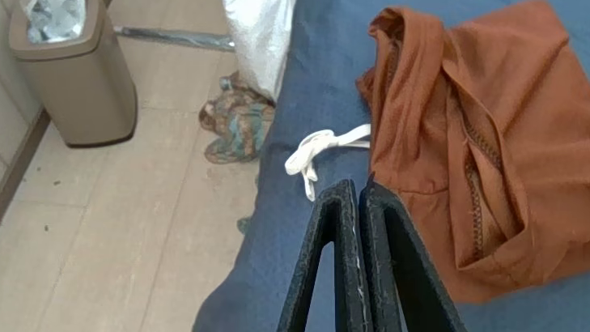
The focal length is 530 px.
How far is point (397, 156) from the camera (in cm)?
42.5
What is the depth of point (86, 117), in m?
1.20
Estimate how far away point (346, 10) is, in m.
0.62
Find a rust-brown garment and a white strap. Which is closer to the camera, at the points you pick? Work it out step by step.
Rust-brown garment: pixel (538, 191), depth: about 38.8 cm
White strap: pixel (322, 141), depth: about 49.3 cm
Compare the depths: 38.8 < 49.3
Closer to the camera: rust-brown garment
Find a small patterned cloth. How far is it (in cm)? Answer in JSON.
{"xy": [235, 114], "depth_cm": 125.8}
